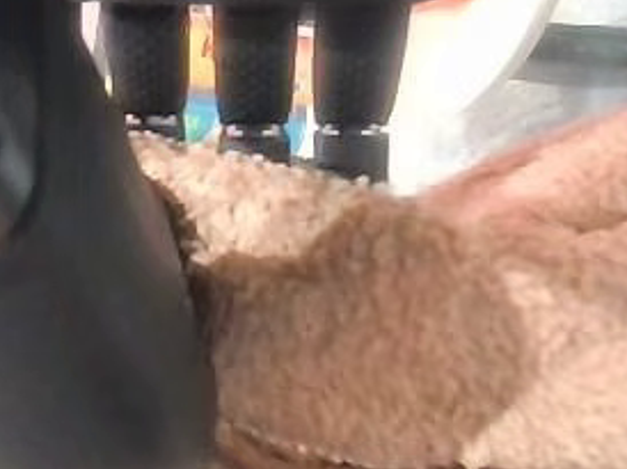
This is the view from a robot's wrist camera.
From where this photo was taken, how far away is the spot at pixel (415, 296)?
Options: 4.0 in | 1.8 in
4.0 in
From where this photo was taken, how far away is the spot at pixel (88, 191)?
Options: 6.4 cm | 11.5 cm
6.4 cm
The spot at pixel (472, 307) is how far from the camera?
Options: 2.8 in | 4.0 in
4.0 in
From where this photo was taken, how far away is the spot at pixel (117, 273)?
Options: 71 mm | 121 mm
71 mm
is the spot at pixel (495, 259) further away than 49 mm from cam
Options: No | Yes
Yes
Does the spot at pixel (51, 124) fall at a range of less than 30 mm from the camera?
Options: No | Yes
No
